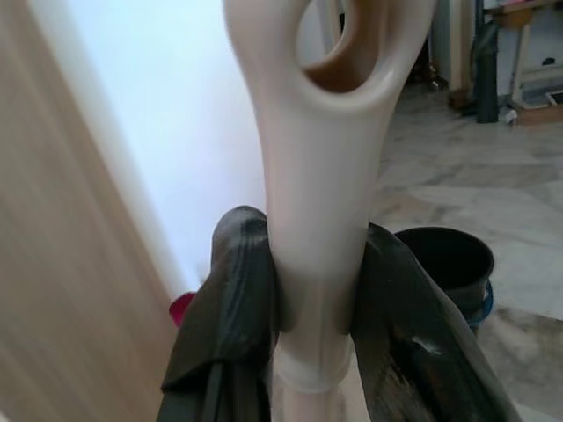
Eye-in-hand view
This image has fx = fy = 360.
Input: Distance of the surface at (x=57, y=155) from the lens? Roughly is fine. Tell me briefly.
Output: The camera is separated from the surface at (x=57, y=155) by 83 cm.
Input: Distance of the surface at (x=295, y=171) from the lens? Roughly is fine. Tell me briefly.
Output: The camera is separated from the surface at (x=295, y=171) by 6 cm.
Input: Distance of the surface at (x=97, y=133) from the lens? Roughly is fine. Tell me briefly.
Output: The camera is separated from the surface at (x=97, y=133) by 90 cm.
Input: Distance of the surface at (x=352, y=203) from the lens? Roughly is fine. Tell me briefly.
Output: The camera is separated from the surface at (x=352, y=203) by 7 cm.
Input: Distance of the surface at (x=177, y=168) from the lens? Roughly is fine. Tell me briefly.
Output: The camera is separated from the surface at (x=177, y=168) by 89 cm.
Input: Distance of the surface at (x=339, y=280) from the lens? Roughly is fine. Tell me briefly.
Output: The camera is separated from the surface at (x=339, y=280) by 7 cm.
